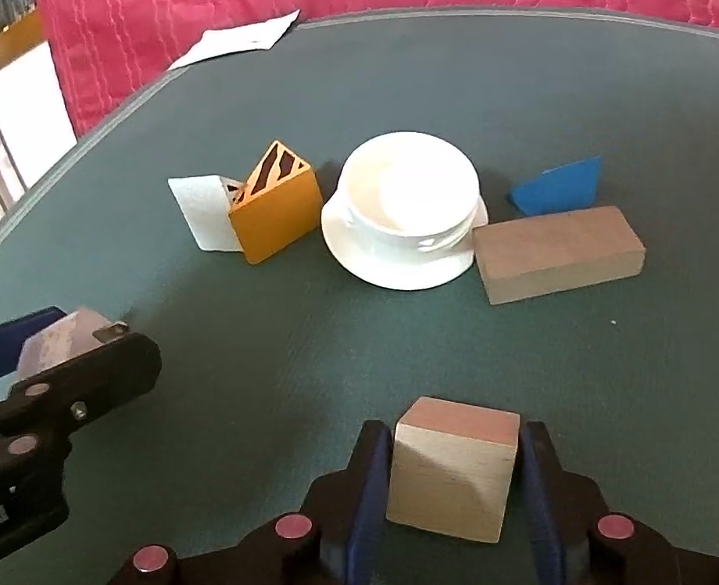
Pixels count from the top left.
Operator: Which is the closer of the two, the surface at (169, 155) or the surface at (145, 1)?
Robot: The surface at (169, 155).
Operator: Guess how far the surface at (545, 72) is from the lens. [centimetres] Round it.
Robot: 30 cm.
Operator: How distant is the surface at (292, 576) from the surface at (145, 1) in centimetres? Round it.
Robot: 77 cm.
